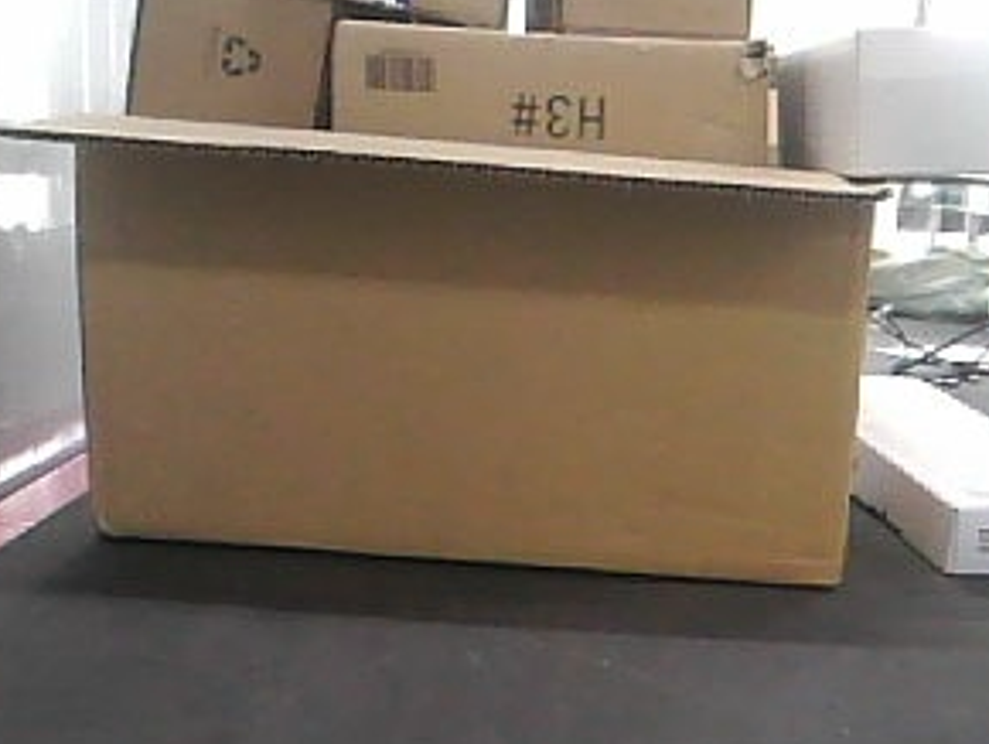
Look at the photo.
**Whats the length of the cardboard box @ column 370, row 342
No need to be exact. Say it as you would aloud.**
forty-four centimetres

